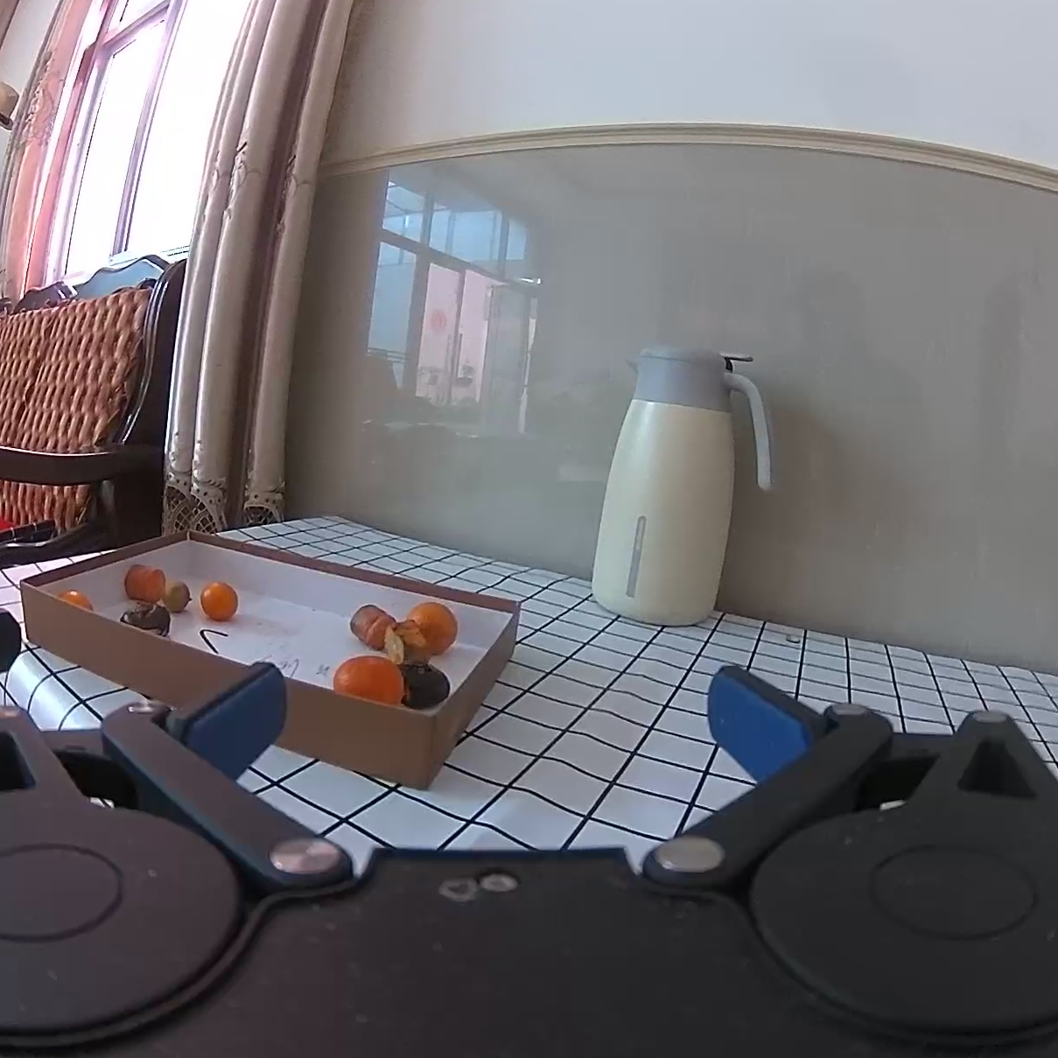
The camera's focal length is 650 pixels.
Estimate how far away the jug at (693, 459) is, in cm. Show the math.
Physical span: about 27.5 cm
Edges: (660, 624), (715, 352)
Span in pixels = sqrt((715 - 660)^2 + (624 - 352)^2) = 278 px
Depth = focal length * physical span / span in pixels = 650 * 27.5 / 278 = 64.3 cm
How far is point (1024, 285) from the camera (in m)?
0.515
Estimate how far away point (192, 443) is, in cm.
89.8
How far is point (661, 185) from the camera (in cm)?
70.6
